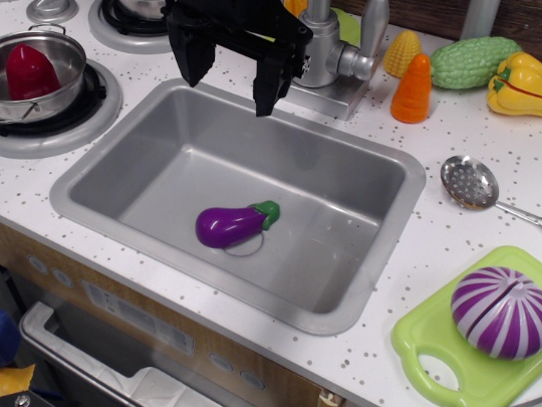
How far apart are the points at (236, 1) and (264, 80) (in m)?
0.050
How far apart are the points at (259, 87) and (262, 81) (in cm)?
0.6
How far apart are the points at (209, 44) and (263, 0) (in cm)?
6.3
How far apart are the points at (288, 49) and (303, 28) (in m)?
0.015
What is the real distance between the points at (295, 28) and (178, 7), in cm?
7.7
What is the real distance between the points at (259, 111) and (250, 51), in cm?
3.9
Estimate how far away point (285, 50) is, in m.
0.342
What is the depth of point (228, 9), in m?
0.336
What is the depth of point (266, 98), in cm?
36.6
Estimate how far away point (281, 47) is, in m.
0.343
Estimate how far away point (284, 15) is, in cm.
34.4
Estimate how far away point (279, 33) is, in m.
0.334
